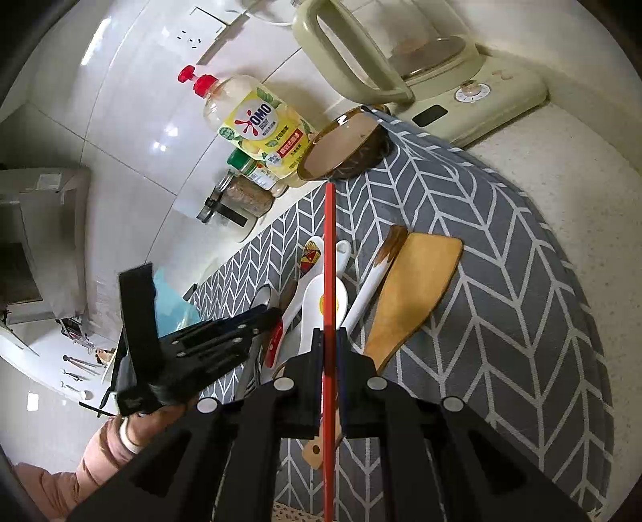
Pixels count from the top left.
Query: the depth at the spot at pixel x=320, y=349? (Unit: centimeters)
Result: ~10.1 cm.
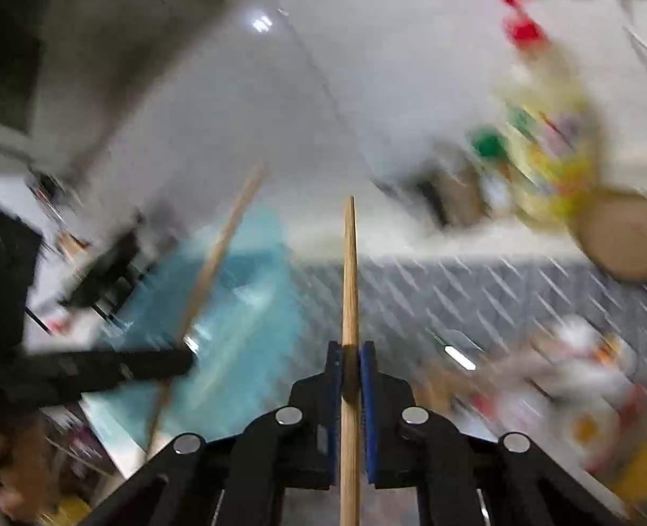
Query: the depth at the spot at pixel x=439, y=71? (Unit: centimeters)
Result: ~32.5 cm.
